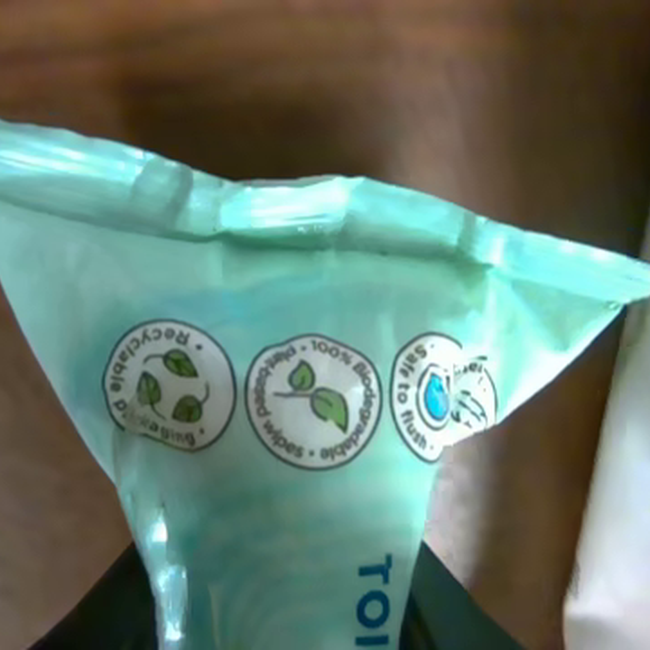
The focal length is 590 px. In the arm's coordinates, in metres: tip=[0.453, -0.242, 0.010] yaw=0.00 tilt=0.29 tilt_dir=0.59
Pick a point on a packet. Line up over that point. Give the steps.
Packet: at (280, 362)
Spot straight below the gripper: (254, 475)
Offset right in the picture: about -0.003 m
Offset up in the picture: about 0.036 m
Picture right, in the arm's axes = (cos(yaw), sin(yaw)) = (cos(0.00), sin(0.00)) = (1.000, 0.000)
Picture up, in the arm's axes = (-sin(yaw), cos(yaw)) = (0.000, 1.000)
Move = offset right * picture right + offset up * picture up = -0.003 * (1.000, 0.000) + 0.036 * (0.000, 1.000) = (-0.003, 0.036) m
Target = tip + move = (0.453, -0.242) + (-0.003, 0.036) = (0.450, -0.206) m
Distance to move = sqrt((-0.003)^2 + 0.036^2) = 0.036 m
Already lined up (within 0.02 m)? 0.036 >= 0.02, so no
